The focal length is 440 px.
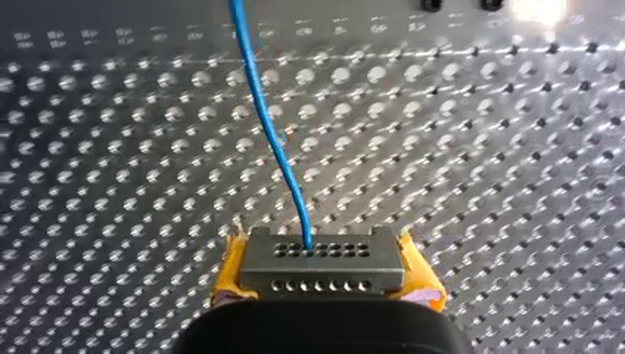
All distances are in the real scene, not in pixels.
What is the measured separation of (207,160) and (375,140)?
0.341 feet

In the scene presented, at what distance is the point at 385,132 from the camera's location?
0.849ft

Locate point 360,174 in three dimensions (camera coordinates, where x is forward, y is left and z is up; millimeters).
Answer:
(271, -28, 9)

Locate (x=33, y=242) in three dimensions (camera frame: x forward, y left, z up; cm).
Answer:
(31.2, 19.7, -3.7)

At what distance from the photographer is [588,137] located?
0.252m

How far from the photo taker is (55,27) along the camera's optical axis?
24.8cm

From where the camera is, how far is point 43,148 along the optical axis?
28.1 centimetres

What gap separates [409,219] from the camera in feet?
0.924

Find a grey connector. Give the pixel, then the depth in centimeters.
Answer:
(322, 257), 11.6 centimeters

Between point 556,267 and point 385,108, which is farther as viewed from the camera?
point 556,267

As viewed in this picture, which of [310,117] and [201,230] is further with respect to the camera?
[201,230]

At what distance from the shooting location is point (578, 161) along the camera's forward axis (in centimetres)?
25.8

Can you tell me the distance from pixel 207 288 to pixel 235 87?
147 mm

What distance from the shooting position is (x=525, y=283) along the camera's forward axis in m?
0.298

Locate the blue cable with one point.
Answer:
(269, 133)

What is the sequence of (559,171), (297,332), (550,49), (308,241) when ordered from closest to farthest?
1. (297,332)
2. (308,241)
3. (550,49)
4. (559,171)

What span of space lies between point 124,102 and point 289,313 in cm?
22.6

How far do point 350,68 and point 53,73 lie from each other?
172 millimetres

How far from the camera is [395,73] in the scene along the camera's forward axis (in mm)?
244
